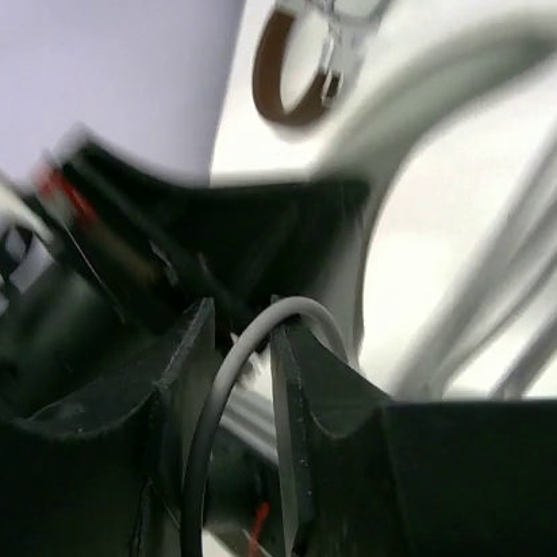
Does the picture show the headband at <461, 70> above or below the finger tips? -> Above.
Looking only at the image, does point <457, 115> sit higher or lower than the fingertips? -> Higher.
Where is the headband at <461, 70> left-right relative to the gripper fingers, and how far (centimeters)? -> Right 7.3 cm.
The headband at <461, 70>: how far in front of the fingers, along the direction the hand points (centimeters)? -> 7.7 cm.
